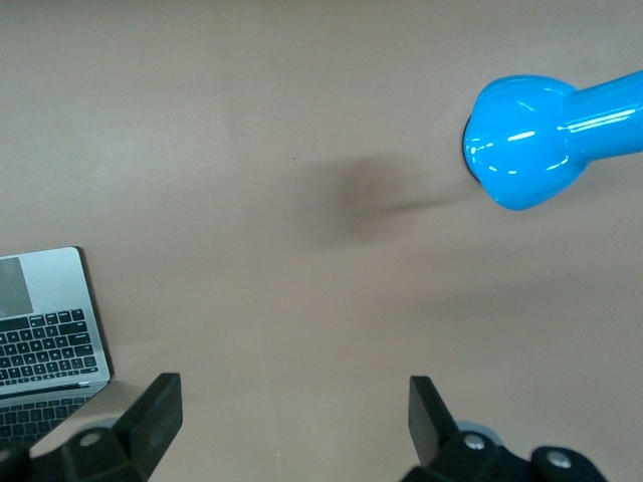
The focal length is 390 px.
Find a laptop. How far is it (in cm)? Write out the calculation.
Position in the image: (54, 360)
Edge pixels: (55, 249), (55, 425)
Span in the image = 425 - 249 = 176 px
Physical span ≈ 23.6 cm
Depth = focal length × physical span / span in the image = 390 × 23.6 / 176 = 52.3 cm
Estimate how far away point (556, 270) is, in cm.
58.5
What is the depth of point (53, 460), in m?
0.102
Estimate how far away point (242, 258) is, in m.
0.570
